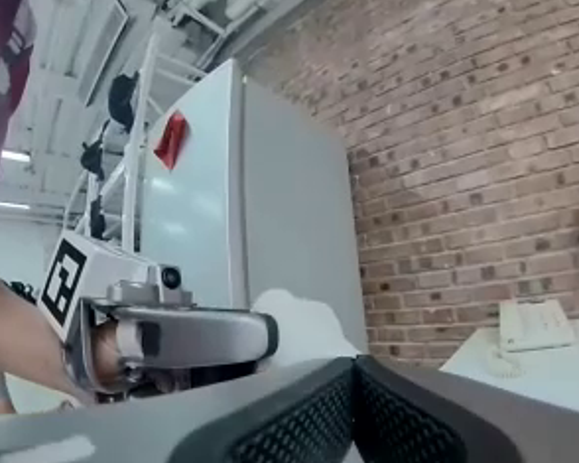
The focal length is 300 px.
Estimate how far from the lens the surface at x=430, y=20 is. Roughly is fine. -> 0.93 meters
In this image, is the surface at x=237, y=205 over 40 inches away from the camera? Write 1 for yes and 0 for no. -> 0
